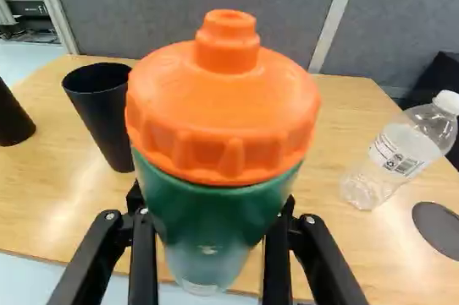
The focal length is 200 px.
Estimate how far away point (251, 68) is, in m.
0.062
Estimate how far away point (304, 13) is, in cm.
59.2
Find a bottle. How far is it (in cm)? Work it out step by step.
Pixel: (421, 134)
Opposite edges: (387, 125), (421, 169)
Size in the image = sqrt((421 - 387)^2 + (169 - 125)^2) = 56 px
Real size: about 6.4 cm
Depth = focal length * real size / size in the image = 200 * 6.4 / 56 = 22.9 cm
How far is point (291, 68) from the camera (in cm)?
6.8
